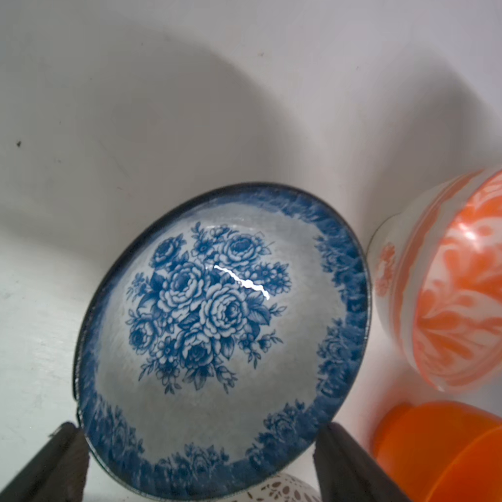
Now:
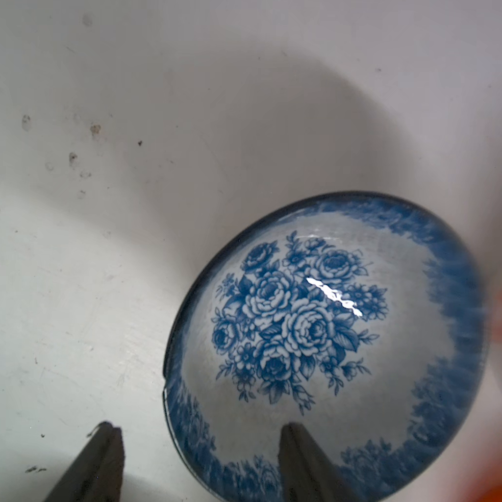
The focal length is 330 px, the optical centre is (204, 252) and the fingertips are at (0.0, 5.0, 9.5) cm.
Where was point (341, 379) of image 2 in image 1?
[258, 352]
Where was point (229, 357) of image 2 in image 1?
[150, 354]
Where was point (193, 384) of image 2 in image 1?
[113, 393]
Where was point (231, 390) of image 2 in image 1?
[155, 387]
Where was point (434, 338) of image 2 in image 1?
[330, 302]
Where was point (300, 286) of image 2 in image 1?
[212, 273]
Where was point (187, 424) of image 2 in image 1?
[110, 437]
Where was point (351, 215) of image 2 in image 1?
[247, 203]
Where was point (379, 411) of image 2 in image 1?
[292, 375]
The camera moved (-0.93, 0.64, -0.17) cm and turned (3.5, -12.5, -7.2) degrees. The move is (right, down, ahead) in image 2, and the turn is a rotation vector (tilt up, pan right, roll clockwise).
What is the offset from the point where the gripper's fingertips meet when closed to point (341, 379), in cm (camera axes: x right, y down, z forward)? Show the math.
In image 1: (258, 352)
Lens distortion: small
Corrected for the turn = (258, 352) rotated by (-3.5, 12.5, 7.2) degrees = (322, 392)
Parallax in x = 322 − 341 = -19 px
Pixels from centre = 322 − 204 = 118 px
Depth = (focal length × move right − pixels from centre × move ahead) / parallax = (330 × (-0.93) − 118 × (-0.17)) / (-19) = (-306.9 − (-20.06)) / (-19) = -286.84 / (-19) = 15.1 cm
Right of the camera ≈ 6.3 cm
Down from the camera ≈ 5.5 cm
From the fingertips = (right, down, depth) − fingertips = (6.3, 5.5, 15.1) − (0.0, 5.0, 9.5) = (6.3, 0.5, 5.6) cm
Between the fingers? no
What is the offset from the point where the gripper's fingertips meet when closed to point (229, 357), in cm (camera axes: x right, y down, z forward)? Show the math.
In image 1: (150, 354)
Lens distortion: small
Corrected for the turn = (150, 354) rotated by (-3.5, 12.5, 7.2) degrees = (208, 372)
Parallax in x = 208 − 229 = -21 px
Pixels from centre = 208 − 204 = 4 px
Depth = (focal length × move right − pixels from centre × move ahead) / parallax = (330 × (-0.93) − 4 × (-0.17)) / (-21) = (-306.9 − (-0.68)) / (-21) = -306.22 / (-21) = 14.6 cm
Right of the camera ≈ 1.1 cm
Down from the camera ≈ 4.4 cm
From the fingertips = (right, down, depth) − fingertips = (1.1, 4.4, 14.6) − (0.0, 5.0, 9.5) = (1.1, -0.6, 5.1) cm
Between the fingers? no
